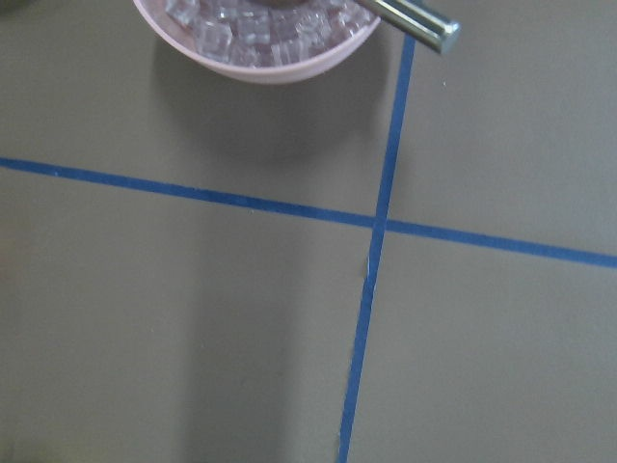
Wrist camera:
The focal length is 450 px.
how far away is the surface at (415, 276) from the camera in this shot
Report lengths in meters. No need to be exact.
0.37
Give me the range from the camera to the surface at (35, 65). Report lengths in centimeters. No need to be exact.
40
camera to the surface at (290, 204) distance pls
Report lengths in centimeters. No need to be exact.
38
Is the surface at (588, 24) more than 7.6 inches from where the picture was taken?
Yes
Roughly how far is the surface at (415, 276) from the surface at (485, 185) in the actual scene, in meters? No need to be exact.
0.10
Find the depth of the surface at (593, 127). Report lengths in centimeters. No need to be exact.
37
